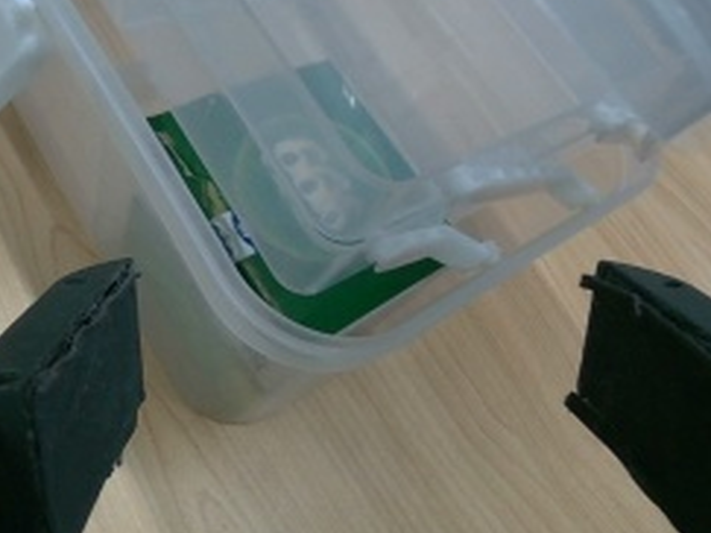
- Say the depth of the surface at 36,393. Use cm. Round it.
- 6 centimeters
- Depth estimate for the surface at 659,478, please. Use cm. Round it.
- 9 centimeters
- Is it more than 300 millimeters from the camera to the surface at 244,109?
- no
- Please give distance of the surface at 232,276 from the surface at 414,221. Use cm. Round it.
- 5 centimeters
